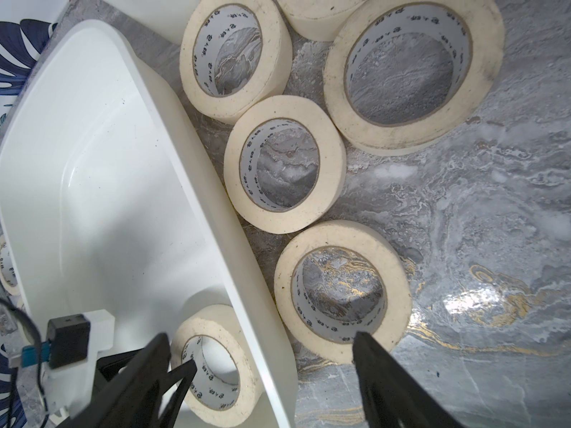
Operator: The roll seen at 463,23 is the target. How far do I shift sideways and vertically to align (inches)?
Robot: 5.2 inches right, then 4.8 inches up
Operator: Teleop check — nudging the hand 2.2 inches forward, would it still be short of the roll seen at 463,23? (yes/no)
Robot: yes
